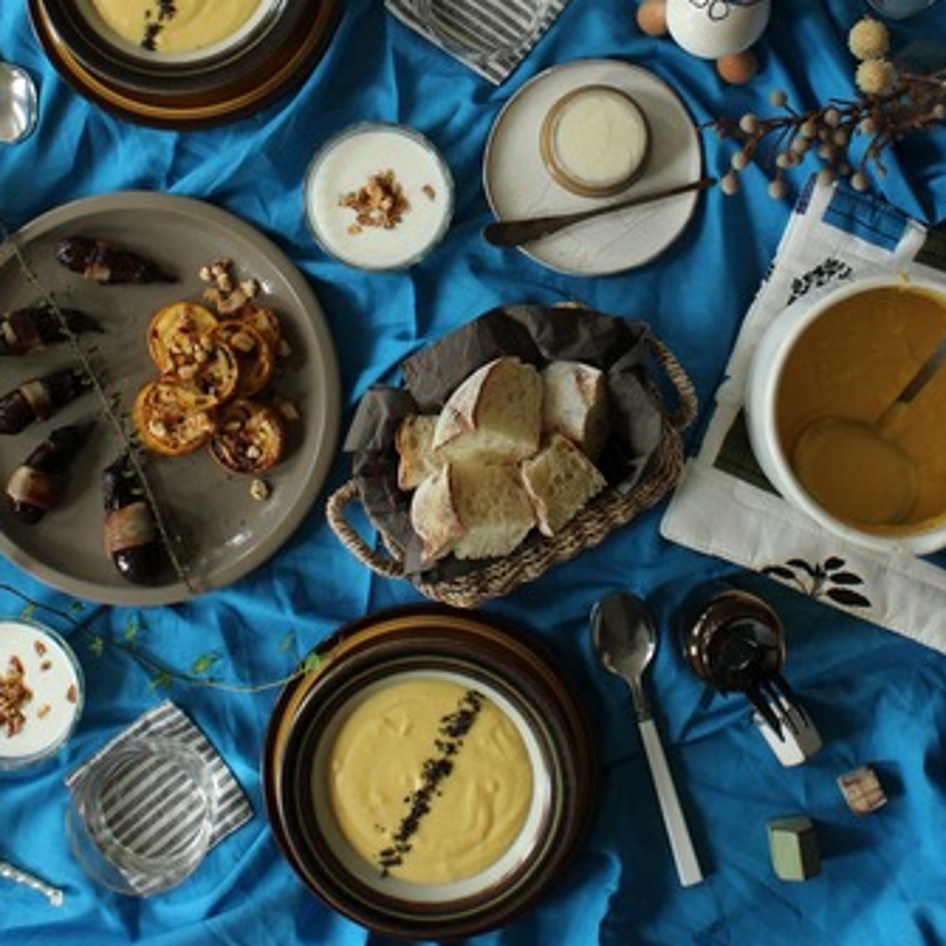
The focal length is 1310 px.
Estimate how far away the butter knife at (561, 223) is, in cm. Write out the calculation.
Opposite edges: (482, 234), (712, 184)
Physical size across the line of sight ≈ 20.0 cm
Size in pixels = √((712 − 482)² + (234 − 184)²) = 235 px
Distance from the camera = focal length × physical size / size in pixels = 1310 × 20.0 / 235 = 111.5 cm
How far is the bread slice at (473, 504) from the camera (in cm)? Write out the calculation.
Opposite edges: (410, 512), (534, 512)
Physical size across the line of sight ≈ 9.3 cm
Size in pixels = 534 − 410 = 124 px
Distance from the camera = focal length × physical size / size in pixels = 1310 × 9.3 / 124 = 98.3 cm
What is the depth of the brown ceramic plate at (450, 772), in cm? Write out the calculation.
Opposite edges: (262, 772), (598, 772)
Physical size across the line of sight ≈ 28.2 cm
Size in pixels = 598 − 262 = 336 px
Distance from the camera = focal length × physical size / size in pixels = 1310 × 28.2 / 336 = 109.9 cm
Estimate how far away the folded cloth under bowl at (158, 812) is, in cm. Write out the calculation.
Opposite edges: (78, 862), (219, 753)
Physical size across the line of sight ≈ 15.9 cm
Size in pixels = √((219 − 78)² + (862 − 753)²) = 178 px
Distance from the camera = focal length × physical size / size in pixels = 1310 × 15.9 / 178 = 117.0 cm
